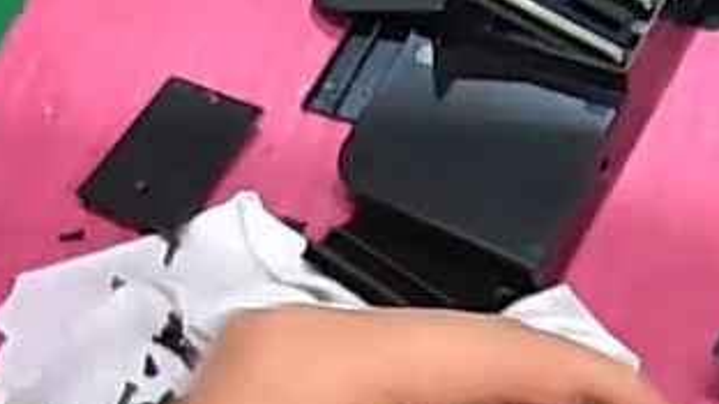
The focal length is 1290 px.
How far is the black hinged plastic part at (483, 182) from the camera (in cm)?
37.7
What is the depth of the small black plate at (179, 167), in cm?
40.3
